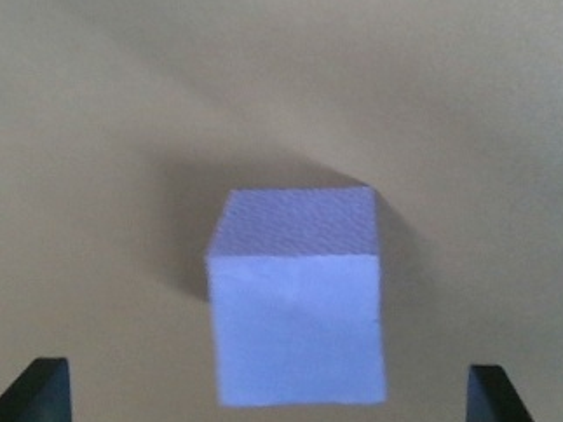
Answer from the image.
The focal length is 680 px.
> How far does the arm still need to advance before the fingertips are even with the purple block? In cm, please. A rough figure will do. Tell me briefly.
Roughly 7 centimetres ahead of the tips.
